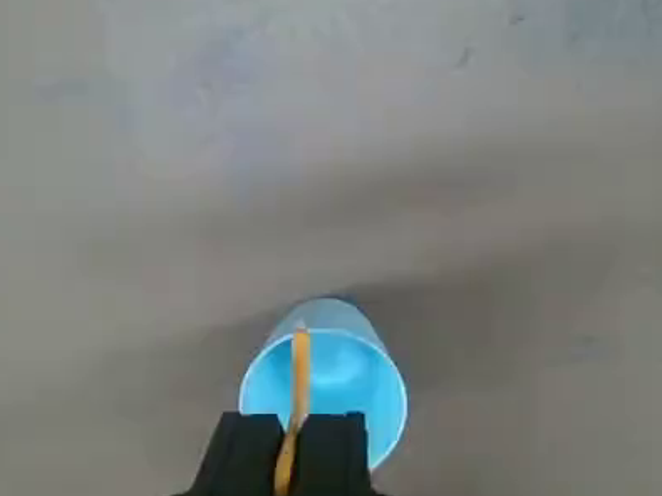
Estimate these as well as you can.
Prompt: Could you tell me how far apart the light-blue cup located at (325, 377) and the spot at (607, 451) really are? (Unit: centimetres)
Response: about 17.8cm

Prompt: Checking: how far is the light-blue cup located at (325, 377) from my camera right now? (Unit: centimetres)
Response: about 36.6cm

Prompt: Which one's nearer, the spot at (230, 334) or the spot at (377, 423)?
Response: the spot at (377, 423)

Prompt: Checking: how far is the spot at (607, 451) from my camera right now? (Unit: centimetres)
Response: about 38.9cm

Prompt: How far is the spot at (607, 230) from me, looking through this camera? (Unit: centimetres)
Response: about 36.0cm

Prompt: From the camera, how far is the spot at (580, 128)? (Unit: centimetres)
Response: about 34.8cm

Prompt: What depth does the camera see the spot at (247, 178) at? (Unit: centimetres)
Response: about 35.4cm

Prompt: Let me know the depth of the spot at (183, 10). (Unit: centimetres)
Response: about 33.5cm

